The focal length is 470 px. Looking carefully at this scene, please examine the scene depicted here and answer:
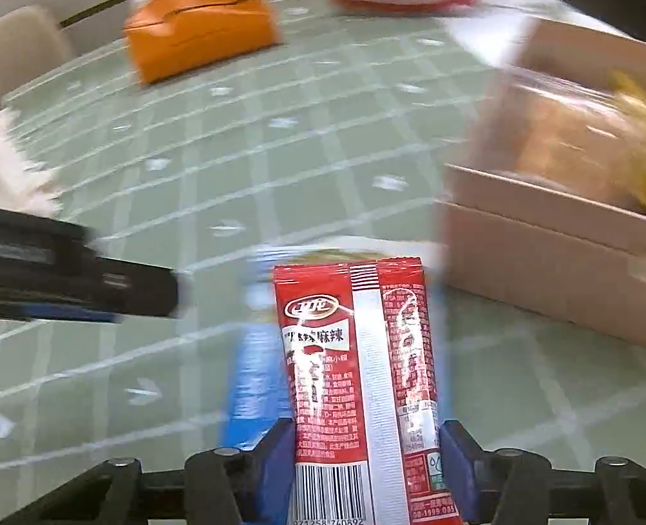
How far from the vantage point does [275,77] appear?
1.373ft

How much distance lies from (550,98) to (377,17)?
33.9cm

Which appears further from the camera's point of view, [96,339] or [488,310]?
[96,339]

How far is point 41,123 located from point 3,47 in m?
0.82

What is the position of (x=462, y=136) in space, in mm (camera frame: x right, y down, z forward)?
(91, -86, 305)

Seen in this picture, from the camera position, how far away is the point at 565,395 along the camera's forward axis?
174mm

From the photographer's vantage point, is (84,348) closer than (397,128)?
Yes

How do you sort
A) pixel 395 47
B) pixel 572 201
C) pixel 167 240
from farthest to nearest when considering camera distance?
pixel 395 47
pixel 167 240
pixel 572 201

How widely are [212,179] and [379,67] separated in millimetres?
182

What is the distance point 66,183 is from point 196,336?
0.24 metres

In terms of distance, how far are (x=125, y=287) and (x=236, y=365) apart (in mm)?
78

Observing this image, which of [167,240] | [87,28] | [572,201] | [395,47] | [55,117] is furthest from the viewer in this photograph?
[87,28]

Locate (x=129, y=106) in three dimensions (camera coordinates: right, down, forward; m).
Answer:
(-0.201, -0.164, 0.454)

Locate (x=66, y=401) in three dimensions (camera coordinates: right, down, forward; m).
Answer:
(-0.139, 0.070, 0.223)

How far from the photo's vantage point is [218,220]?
0.29 m

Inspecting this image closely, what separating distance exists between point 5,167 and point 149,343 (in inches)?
13.43

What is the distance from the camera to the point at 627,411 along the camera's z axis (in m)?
0.16

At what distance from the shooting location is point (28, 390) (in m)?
0.23

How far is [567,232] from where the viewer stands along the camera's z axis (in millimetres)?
166

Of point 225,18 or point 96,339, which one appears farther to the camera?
point 225,18

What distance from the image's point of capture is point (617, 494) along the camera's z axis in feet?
0.21

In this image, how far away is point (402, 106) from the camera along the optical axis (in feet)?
1.12

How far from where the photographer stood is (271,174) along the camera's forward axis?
12.36 inches
